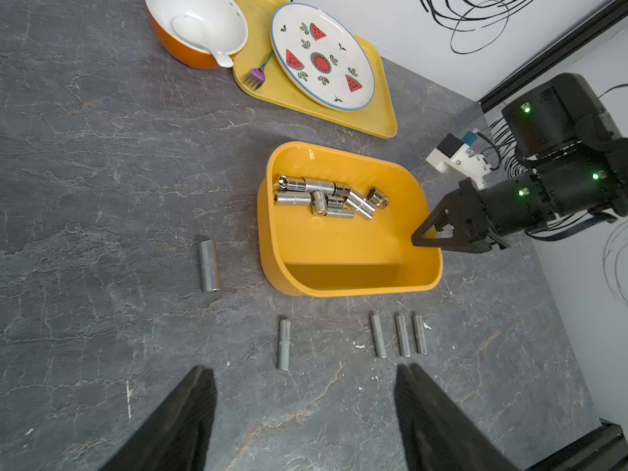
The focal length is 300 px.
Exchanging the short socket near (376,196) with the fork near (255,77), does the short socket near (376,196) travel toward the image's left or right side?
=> Left
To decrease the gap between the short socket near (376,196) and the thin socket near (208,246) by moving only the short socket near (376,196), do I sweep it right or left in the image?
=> Left
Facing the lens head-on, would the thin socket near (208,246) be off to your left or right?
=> Right
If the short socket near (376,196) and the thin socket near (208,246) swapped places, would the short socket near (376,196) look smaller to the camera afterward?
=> No
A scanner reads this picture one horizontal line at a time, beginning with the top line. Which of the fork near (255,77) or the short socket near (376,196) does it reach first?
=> The fork
